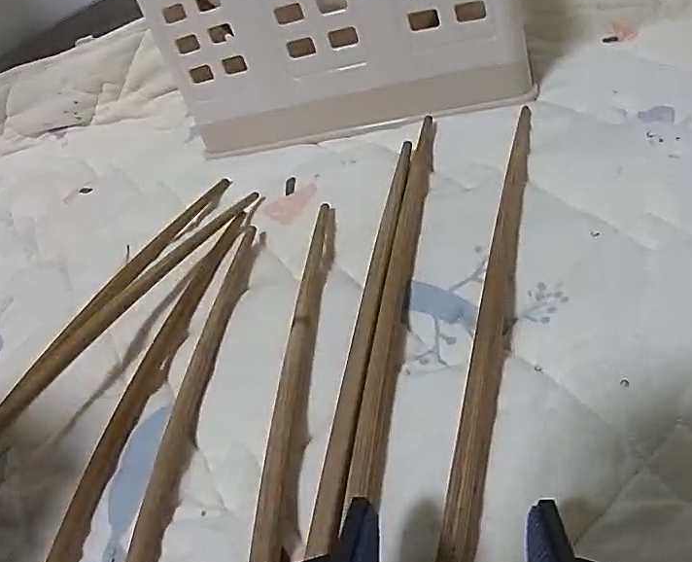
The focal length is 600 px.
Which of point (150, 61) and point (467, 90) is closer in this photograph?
point (467, 90)

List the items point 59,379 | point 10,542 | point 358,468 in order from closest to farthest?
point 358,468 < point 10,542 < point 59,379

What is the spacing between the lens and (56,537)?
0.169 metres

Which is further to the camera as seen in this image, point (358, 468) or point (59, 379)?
point (59, 379)

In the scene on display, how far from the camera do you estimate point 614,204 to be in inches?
7.98

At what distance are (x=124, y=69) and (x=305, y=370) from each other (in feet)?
1.072

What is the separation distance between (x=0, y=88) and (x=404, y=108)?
1.159 feet

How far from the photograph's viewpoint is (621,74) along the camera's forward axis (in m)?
0.284

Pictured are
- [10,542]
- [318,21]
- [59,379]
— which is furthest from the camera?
[318,21]

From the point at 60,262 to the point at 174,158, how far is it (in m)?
0.098

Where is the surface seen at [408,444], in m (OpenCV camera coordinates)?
(0.016, 0.044, 0.156)

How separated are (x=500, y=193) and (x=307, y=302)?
0.287 feet

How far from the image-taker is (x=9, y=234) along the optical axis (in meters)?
0.387

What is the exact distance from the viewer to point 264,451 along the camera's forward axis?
17.1 cm

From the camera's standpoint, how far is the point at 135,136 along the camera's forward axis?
0.421m

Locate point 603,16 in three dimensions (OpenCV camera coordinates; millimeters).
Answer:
(152, -173, 326)

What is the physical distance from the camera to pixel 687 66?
0.900 feet

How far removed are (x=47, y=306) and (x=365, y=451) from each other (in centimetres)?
21.8

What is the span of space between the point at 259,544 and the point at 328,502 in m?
0.022

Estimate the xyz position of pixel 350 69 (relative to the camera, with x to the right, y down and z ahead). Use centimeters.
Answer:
(-0.1, -10.6, 28.8)

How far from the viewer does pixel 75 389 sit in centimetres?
23.0

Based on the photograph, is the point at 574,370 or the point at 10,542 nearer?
the point at 574,370

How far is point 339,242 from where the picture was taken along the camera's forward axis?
23.4cm
